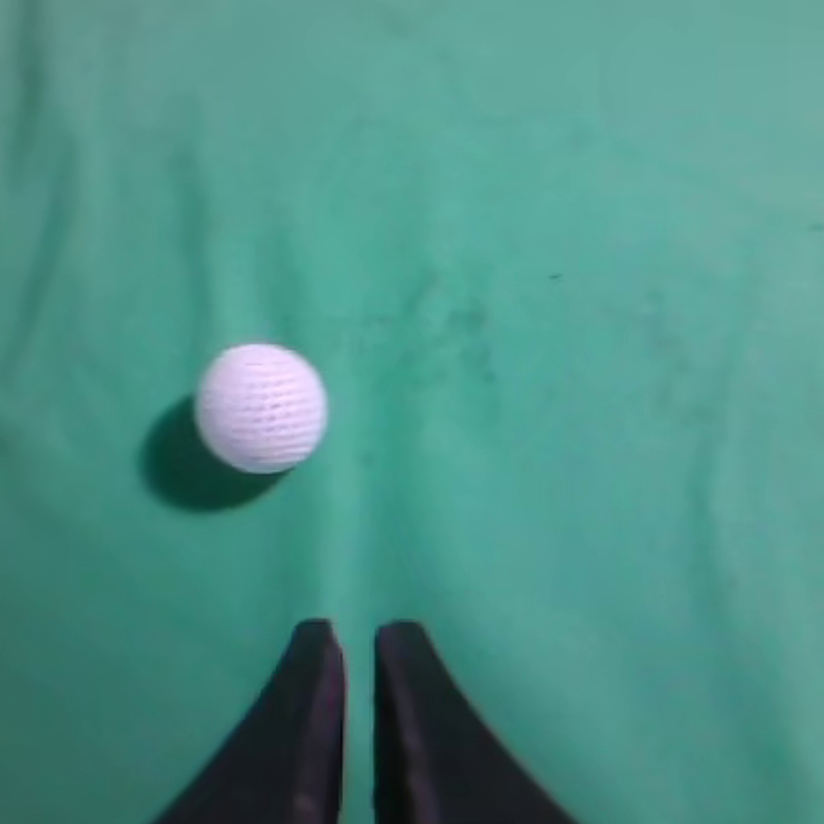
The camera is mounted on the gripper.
grip width for the ball:
3.9 centimeters
range to the ball:
27.0 centimeters
